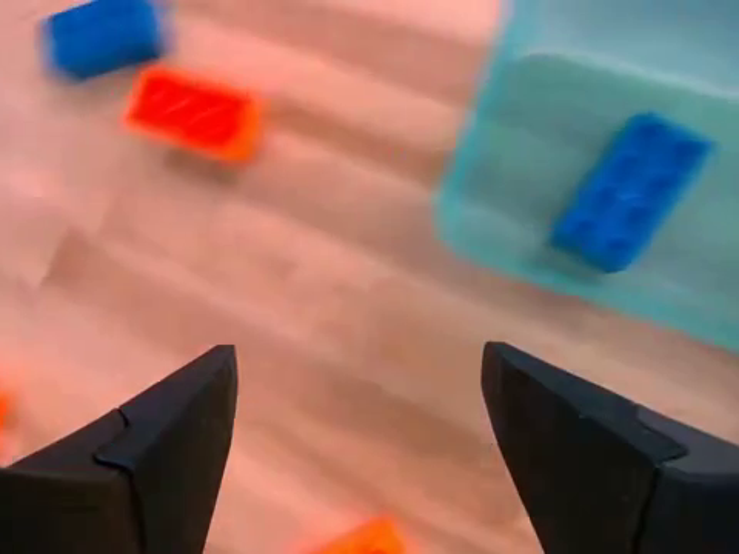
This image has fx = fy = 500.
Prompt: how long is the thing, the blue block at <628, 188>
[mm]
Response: about 69 millimeters

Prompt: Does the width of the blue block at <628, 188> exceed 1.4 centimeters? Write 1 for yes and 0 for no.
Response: 1

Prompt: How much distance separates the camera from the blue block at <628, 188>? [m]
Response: about 0.217 meters

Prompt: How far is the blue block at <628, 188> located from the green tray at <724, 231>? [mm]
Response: about 56 millimeters

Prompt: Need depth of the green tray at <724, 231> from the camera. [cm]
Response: about 22.9 centimeters

